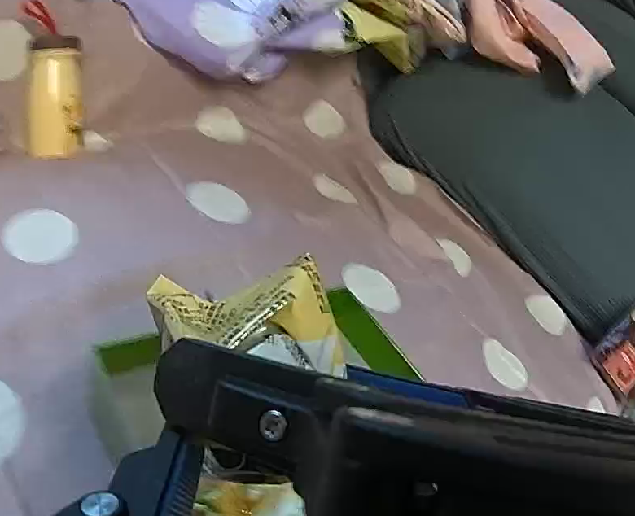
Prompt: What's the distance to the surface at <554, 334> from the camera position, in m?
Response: 0.633

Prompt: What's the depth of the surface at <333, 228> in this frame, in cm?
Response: 59.3

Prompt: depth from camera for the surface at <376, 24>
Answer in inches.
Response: 26.5

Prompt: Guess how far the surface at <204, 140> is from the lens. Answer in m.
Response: 0.634

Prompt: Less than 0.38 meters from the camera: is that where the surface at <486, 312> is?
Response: No

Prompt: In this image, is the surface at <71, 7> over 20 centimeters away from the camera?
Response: Yes

